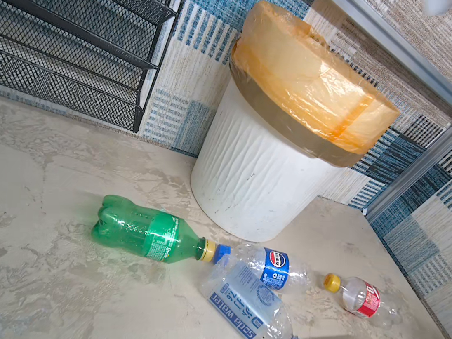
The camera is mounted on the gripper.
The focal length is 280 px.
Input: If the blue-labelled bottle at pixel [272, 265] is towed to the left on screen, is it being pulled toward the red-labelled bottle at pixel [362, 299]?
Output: No.
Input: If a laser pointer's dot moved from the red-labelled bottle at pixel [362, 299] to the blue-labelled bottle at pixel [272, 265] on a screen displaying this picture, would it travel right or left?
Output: Left.
